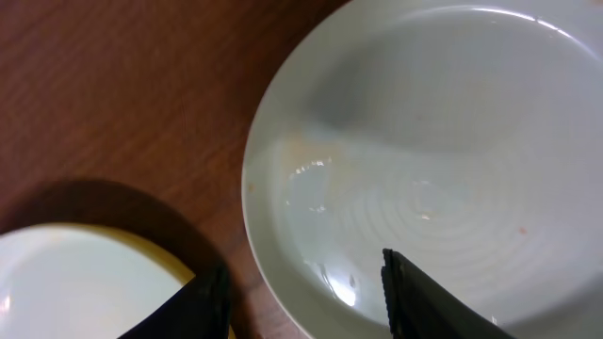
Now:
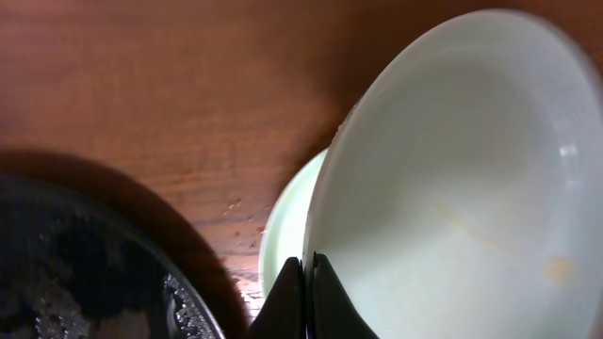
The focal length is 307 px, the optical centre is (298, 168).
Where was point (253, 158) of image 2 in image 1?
out of view
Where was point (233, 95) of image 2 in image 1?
out of view
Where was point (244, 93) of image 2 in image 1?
out of view
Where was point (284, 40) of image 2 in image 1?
out of view
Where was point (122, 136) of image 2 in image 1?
out of view
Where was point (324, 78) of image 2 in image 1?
out of view
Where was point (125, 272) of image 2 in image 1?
out of view
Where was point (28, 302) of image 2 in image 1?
out of view
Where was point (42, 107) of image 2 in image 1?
out of view
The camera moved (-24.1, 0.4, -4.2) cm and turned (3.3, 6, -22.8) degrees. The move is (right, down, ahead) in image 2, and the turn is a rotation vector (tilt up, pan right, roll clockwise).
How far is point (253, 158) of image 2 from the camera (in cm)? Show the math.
In image 1: out of view, so can't triangulate
Estimated depth ~ 21.8 cm
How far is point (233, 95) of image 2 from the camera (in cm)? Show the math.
In image 1: out of view, so can't triangulate
Estimated depth ~ 21.7 cm
